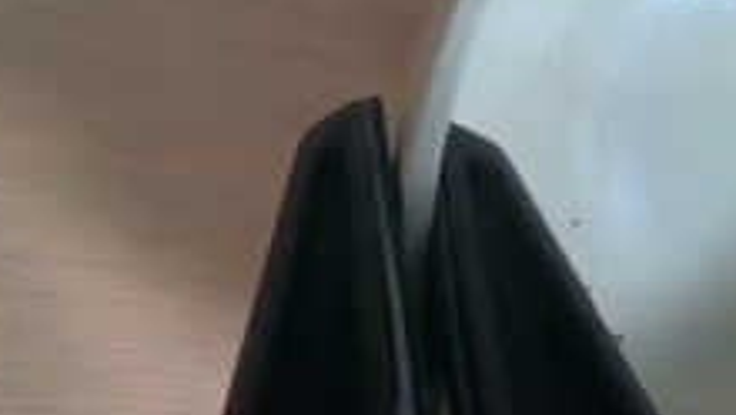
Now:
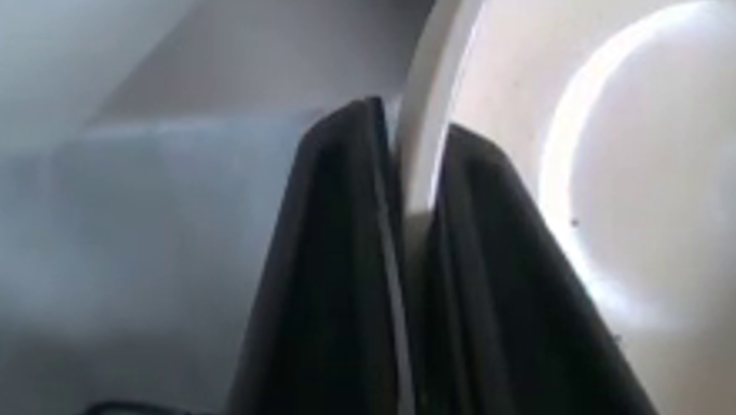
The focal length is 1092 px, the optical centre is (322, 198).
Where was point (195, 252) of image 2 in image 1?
out of view
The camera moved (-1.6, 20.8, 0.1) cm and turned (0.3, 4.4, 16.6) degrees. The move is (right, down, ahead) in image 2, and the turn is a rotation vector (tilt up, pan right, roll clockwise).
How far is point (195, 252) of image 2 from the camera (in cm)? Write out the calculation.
Match in image 1: out of view, so can't triangulate
Depth ≈ 93.1 cm
